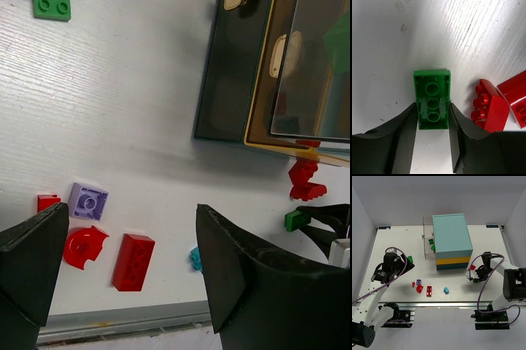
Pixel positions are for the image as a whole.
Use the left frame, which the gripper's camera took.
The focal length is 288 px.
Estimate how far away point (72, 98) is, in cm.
28.5
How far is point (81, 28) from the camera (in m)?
0.278
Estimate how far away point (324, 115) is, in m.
0.169
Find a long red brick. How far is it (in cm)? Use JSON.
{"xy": [133, 261], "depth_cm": 33.3}
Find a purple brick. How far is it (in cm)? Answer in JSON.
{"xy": [88, 202], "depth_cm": 29.9}
